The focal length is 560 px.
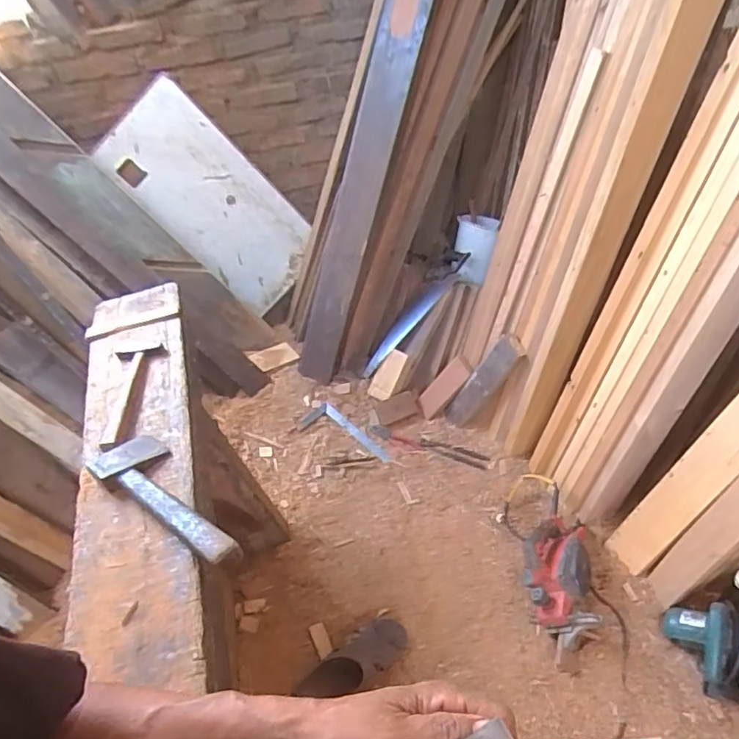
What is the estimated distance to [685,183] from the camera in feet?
3.522

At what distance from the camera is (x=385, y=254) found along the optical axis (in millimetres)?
1785

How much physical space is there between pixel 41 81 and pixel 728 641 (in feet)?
6.442

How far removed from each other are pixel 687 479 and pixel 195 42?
4.877ft

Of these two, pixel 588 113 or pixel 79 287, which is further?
pixel 79 287

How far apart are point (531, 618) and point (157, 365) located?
955 millimetres

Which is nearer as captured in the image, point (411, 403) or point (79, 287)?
point (79, 287)

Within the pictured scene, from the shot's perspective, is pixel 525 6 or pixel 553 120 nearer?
pixel 553 120

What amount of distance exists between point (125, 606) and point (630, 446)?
1.038m

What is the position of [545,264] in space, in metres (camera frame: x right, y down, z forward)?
(0.424, -0.240, 1.320)

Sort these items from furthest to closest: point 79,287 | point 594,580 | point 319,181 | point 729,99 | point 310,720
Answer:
point 319,181, point 79,287, point 594,580, point 729,99, point 310,720

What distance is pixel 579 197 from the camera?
4.132ft

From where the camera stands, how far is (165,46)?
1.462 m

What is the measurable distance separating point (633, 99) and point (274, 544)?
4.076ft

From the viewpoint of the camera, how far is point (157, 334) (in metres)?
1.163

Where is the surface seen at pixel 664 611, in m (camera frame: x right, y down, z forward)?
(0.684, 0.560, 1.148)

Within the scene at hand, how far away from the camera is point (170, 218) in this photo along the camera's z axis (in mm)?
1777

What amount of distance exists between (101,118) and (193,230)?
0.337m

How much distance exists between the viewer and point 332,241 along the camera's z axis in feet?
5.567

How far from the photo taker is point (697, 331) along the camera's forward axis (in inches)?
41.80

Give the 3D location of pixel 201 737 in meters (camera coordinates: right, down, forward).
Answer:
(-0.107, 0.238, 0.342)

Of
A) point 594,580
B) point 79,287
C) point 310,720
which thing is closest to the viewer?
point 310,720

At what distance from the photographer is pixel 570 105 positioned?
1280 millimetres
